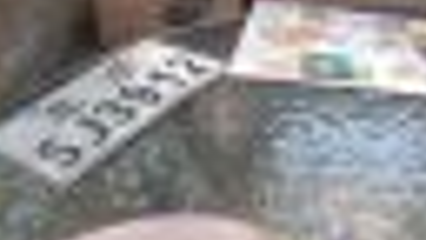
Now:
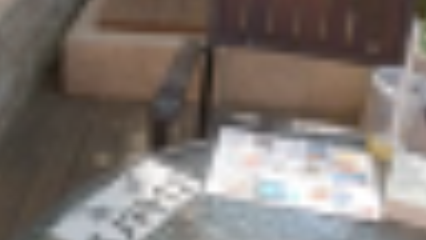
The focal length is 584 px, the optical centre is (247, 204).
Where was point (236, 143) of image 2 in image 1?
[276, 16]
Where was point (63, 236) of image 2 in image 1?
[3, 145]
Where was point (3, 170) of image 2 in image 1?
hidden
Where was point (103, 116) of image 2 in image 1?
hidden
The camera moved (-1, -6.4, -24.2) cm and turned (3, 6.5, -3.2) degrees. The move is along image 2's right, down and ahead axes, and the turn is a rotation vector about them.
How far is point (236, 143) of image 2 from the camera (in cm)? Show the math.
Match in image 1: (276, 16)
Lens distortion: too large to triangulate
Depth by eye ≈ 76.8 cm
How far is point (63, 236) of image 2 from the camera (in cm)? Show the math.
Match in image 1: (3, 145)
Lens distortion: too large to triangulate
Depth by eye ≈ 58.9 cm
